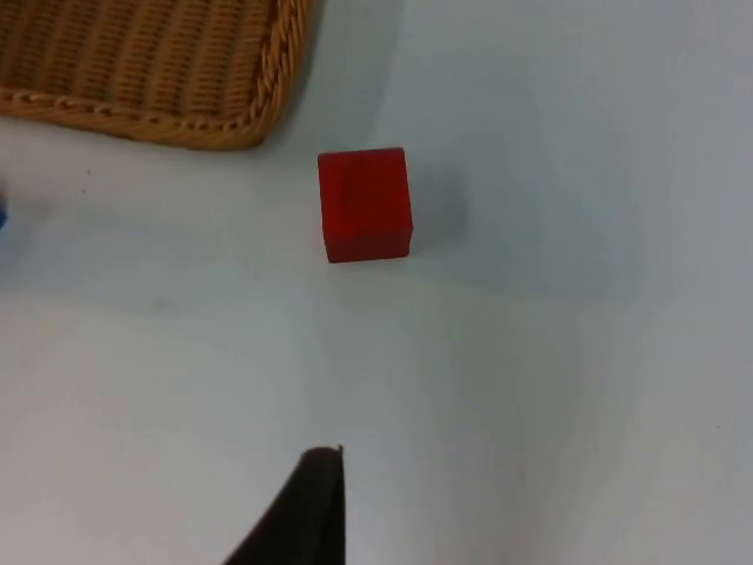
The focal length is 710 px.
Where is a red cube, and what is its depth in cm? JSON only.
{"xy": [366, 204], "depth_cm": 38.8}
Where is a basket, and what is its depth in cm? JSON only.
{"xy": [178, 106], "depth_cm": 44.7}
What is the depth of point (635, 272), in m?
0.42
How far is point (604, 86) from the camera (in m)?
0.46
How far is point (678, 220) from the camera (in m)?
0.43
